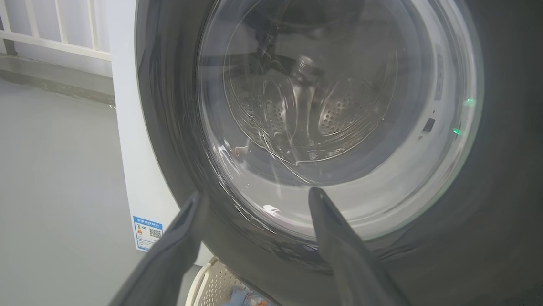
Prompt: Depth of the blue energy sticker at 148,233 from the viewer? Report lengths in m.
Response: 0.503 m

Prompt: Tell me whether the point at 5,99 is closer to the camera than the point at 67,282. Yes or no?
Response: no

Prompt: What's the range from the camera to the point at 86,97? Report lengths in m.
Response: 1.209 m

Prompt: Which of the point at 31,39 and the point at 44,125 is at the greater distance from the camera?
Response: the point at 31,39

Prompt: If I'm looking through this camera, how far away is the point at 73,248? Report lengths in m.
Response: 0.523 m

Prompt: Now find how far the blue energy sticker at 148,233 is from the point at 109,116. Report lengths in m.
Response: 0.906 m

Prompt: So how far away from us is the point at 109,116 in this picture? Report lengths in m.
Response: 1.145 m

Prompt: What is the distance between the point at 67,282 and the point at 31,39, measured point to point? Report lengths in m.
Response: 1.424 m

